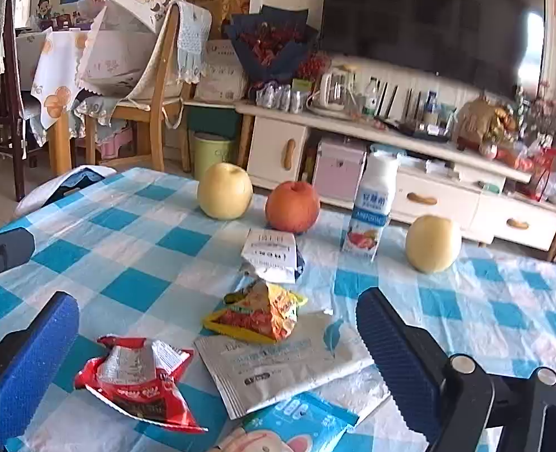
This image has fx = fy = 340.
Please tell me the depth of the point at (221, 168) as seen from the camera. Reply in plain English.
The camera is separated from the point at (221, 168) by 18.7in.
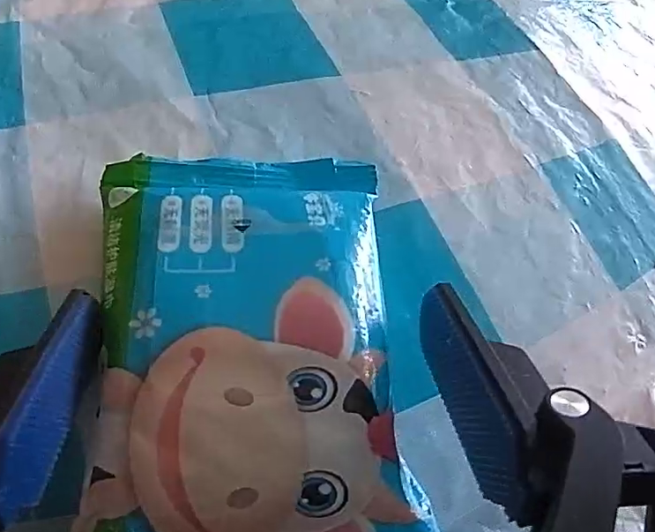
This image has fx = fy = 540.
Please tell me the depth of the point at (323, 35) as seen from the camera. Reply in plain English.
The camera is separated from the point at (323, 35) by 7.8in.
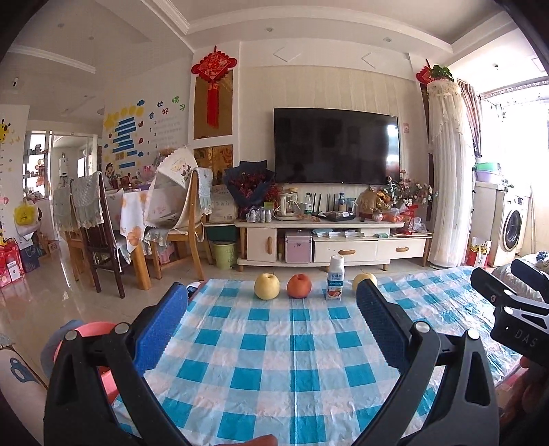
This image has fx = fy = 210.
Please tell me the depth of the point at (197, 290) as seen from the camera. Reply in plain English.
The camera is separated from the point at (197, 290) by 26.3in.
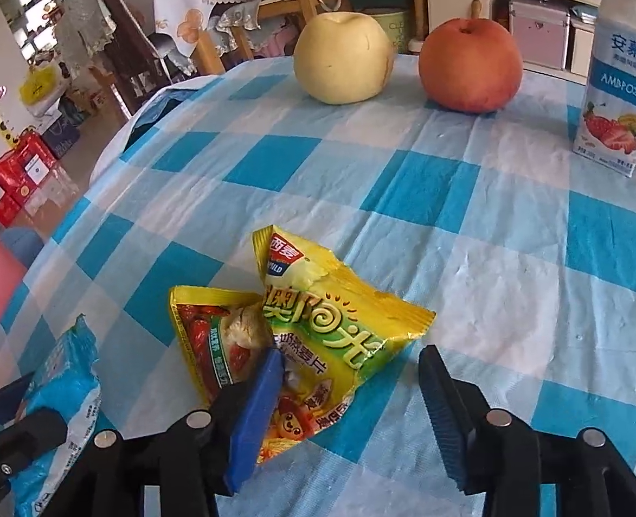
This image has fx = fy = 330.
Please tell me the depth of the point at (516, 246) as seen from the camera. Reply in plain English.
The camera is separated from the point at (516, 246) by 5.5in.
